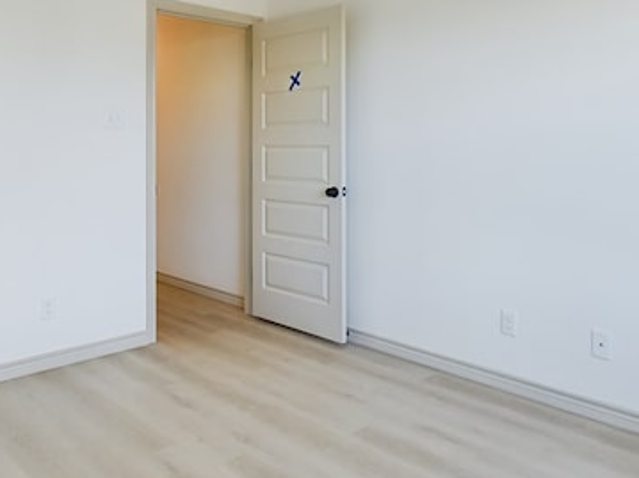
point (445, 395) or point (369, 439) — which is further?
point (445, 395)

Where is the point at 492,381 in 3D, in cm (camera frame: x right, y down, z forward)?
(89, 73, 342)

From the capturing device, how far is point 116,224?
11.9 ft

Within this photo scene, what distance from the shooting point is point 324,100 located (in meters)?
3.81

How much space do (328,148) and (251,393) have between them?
1.56 metres

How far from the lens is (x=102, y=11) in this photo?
3.35m

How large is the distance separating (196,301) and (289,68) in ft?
6.81

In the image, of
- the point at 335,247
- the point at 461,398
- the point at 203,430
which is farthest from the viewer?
the point at 335,247

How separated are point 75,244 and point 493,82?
2.48 meters

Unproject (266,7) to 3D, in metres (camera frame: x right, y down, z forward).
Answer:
(-0.39, -1.69, 4.30)

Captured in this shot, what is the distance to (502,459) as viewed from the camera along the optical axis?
2.66m

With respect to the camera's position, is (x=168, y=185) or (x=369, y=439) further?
(x=168, y=185)

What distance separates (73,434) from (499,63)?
2.73 m

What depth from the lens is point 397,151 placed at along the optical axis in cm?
368

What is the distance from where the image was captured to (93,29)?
3330 millimetres

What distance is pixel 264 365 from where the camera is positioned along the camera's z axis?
357 centimetres

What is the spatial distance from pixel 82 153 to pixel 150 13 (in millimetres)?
989

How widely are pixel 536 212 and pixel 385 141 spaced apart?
3.23ft

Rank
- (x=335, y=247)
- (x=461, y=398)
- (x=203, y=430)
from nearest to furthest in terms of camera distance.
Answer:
(x=203, y=430) → (x=461, y=398) → (x=335, y=247)

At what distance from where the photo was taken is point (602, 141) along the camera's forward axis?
2.92 meters

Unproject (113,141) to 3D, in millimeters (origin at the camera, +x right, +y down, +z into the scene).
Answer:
(-1250, -591, 3529)

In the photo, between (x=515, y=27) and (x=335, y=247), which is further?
(x=335, y=247)

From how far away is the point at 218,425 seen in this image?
280 cm
